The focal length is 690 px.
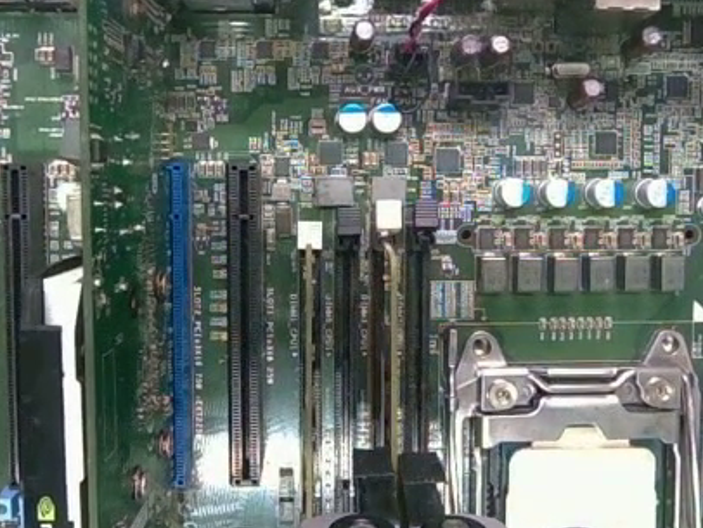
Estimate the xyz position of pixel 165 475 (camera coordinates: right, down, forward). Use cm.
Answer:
(-4.8, 5.5, 18.1)

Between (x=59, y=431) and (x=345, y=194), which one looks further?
(x=345, y=194)

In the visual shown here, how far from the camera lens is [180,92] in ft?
0.63

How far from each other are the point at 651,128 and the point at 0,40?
188 millimetres

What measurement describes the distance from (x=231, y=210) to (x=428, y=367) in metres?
0.07

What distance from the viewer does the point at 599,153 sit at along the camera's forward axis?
197 mm

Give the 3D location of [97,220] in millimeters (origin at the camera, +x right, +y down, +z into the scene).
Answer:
(-47, -8, 128)

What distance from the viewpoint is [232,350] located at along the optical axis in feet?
0.65

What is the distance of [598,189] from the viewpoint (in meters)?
0.19

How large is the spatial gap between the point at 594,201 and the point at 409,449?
0.290ft

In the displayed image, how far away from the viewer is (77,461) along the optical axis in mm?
130

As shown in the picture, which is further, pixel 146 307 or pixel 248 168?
pixel 248 168

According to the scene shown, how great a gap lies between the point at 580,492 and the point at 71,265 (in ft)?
0.50

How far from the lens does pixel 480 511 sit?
0.666 feet

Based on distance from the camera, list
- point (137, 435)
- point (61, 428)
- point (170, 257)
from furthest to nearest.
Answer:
point (170, 257)
point (137, 435)
point (61, 428)

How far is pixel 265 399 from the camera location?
0.660 ft

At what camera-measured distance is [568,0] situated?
0.18 meters

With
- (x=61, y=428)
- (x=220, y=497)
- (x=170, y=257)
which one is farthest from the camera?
(x=220, y=497)

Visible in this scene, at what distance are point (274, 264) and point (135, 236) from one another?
0.173 feet

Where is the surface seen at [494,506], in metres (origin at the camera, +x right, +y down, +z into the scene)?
(0.041, 0.070, 0.203)

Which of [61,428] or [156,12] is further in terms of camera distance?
[156,12]

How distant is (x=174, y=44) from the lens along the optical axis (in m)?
0.19
